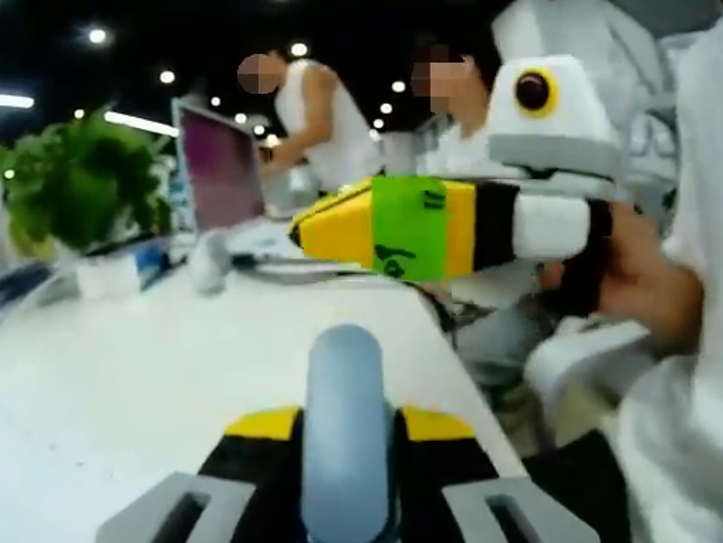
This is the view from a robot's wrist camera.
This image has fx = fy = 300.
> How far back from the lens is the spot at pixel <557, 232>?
8.0cm.
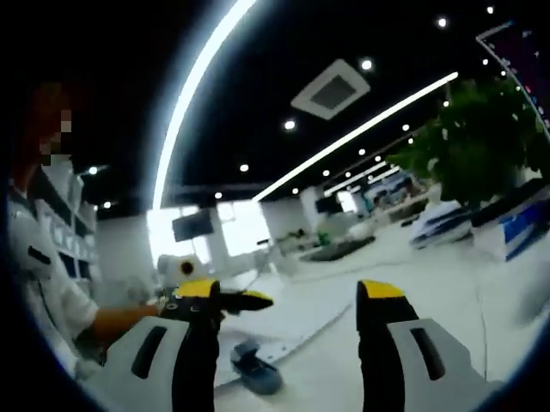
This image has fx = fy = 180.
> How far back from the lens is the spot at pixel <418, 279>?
20.8cm.
